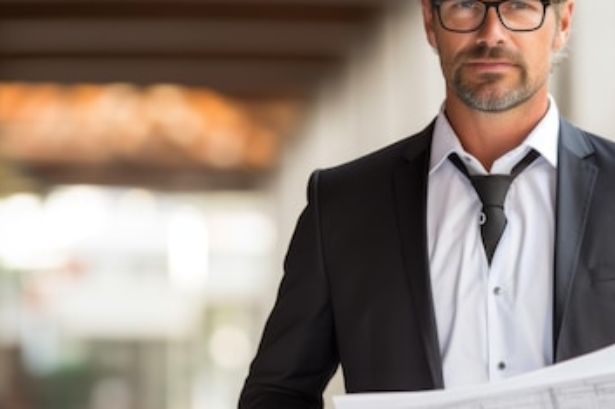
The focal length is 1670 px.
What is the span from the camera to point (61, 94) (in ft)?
98.9

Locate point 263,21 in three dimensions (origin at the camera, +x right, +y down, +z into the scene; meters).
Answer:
(-0.53, -2.23, 20.25)

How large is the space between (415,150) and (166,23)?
18.2 meters

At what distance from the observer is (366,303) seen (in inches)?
99.8

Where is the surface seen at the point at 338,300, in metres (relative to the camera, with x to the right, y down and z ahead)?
(0.05, 0.15, 2.58)

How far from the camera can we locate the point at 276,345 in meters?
2.63

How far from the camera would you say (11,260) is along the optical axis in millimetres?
38095

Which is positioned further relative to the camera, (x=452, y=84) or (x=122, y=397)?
(x=122, y=397)

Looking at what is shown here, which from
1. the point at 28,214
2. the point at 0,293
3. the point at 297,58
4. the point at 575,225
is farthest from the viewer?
the point at 28,214

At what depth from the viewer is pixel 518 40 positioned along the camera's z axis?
2420 mm

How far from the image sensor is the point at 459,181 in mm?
2600

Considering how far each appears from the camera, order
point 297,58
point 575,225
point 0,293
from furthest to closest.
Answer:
1. point 0,293
2. point 297,58
3. point 575,225

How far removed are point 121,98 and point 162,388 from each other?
16.7m

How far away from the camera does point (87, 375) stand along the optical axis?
45.7 m

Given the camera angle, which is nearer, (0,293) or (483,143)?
(483,143)

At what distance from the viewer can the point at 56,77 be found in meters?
24.1

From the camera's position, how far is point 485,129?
255cm

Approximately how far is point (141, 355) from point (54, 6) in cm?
2699

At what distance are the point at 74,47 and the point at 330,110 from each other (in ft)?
14.8

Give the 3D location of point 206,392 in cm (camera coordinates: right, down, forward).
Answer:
(-279, 520, 4630)

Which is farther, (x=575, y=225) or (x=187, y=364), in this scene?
(x=187, y=364)

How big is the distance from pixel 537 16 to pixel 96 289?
4312cm

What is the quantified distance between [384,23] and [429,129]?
1730cm
